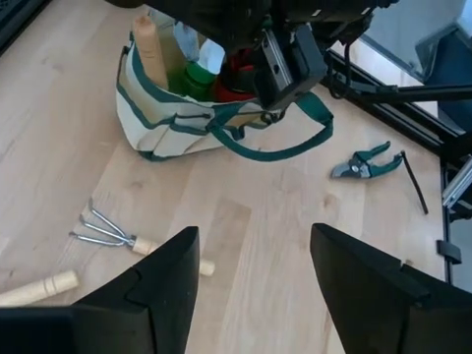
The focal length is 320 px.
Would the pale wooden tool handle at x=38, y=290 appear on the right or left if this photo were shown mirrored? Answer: right
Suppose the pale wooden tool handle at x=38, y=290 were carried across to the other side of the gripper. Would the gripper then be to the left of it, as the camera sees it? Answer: yes
